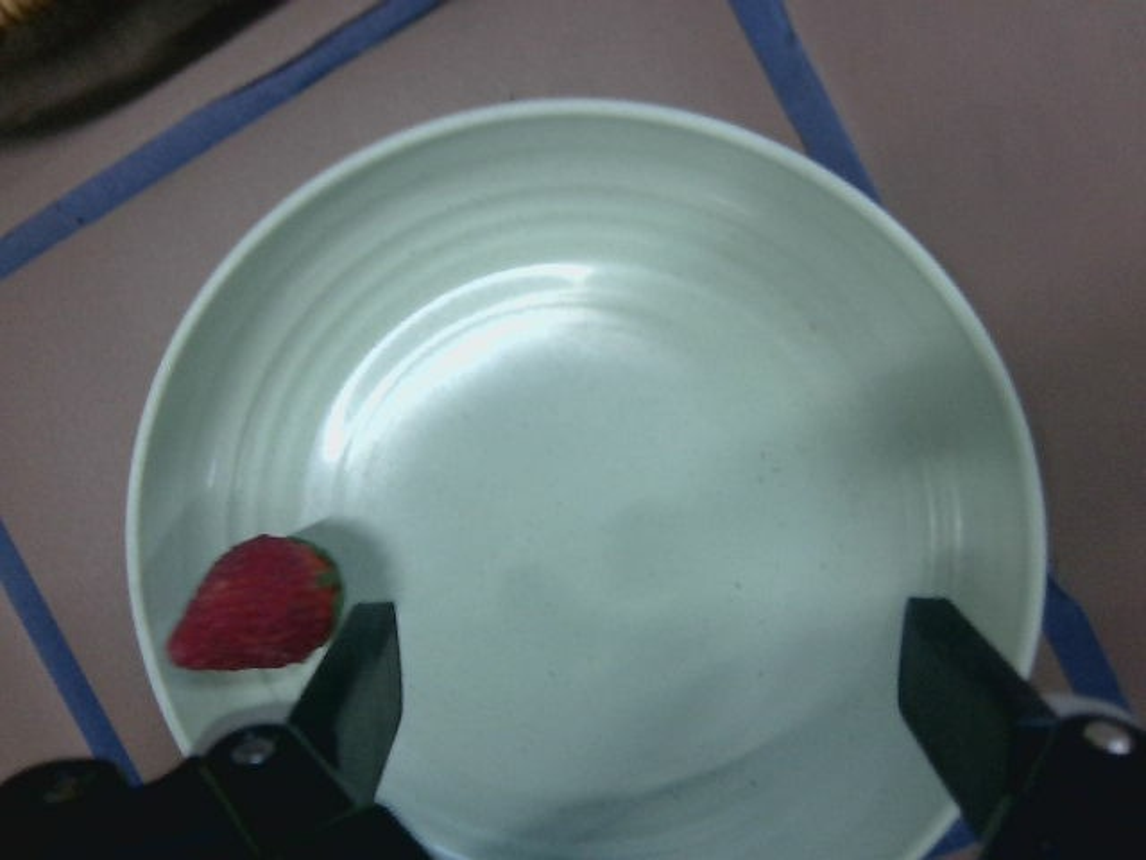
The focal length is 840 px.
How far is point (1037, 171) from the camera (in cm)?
18.1
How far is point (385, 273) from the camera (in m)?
0.191
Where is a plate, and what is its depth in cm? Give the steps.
Position in the image: (591, 269)
Endpoints: (129, 480), (1039, 480)
Size in pixels = 1039 - 129 = 910 px
Real size ~ 19.3 cm
Distance from the camera = focal length * real size / size in pixels = 840 * 19.3 / 910 = 17.8 cm
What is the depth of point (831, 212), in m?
0.169
